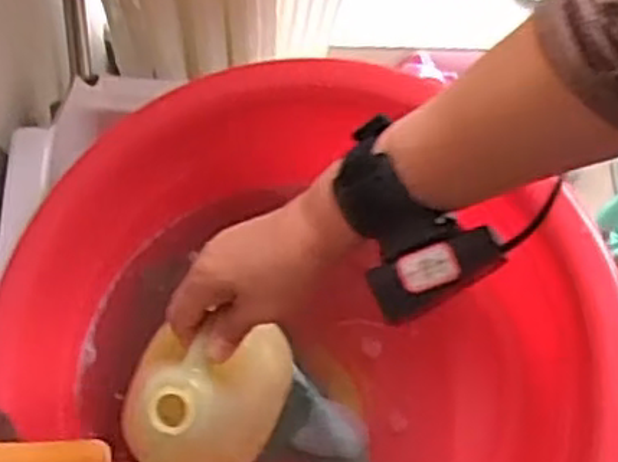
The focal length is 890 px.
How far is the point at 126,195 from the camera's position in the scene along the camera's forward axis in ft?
2.34

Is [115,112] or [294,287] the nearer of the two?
[294,287]

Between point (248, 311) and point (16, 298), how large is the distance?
29.3cm

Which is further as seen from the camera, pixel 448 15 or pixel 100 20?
pixel 448 15

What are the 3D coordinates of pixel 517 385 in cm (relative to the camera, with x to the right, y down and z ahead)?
(16.2, 12.0, 70.3)

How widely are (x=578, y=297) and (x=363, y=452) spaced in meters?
0.23

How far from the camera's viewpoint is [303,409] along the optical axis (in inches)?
28.02

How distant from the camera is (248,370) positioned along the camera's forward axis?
1.886 ft

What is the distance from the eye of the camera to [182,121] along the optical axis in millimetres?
672

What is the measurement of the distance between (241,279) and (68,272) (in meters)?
0.29

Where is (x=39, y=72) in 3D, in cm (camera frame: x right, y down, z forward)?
(-24.2, -14.2, 78.0)

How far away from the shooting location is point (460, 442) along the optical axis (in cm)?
70.3

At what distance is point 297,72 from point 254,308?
220mm

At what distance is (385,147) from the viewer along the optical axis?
1.444 ft

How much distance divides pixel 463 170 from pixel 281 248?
4.24 inches

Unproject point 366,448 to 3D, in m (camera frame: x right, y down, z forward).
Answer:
(0.045, 0.172, 0.710)

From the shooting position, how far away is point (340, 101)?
655 mm

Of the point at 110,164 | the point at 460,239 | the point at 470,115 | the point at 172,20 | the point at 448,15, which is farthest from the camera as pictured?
the point at 448,15

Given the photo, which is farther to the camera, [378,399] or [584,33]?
[378,399]

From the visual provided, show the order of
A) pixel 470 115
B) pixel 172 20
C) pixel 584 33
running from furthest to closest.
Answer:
pixel 172 20
pixel 470 115
pixel 584 33

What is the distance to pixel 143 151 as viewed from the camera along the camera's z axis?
0.69m

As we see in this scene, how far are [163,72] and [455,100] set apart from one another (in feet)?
1.83

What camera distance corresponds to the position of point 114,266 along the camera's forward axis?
74.2cm
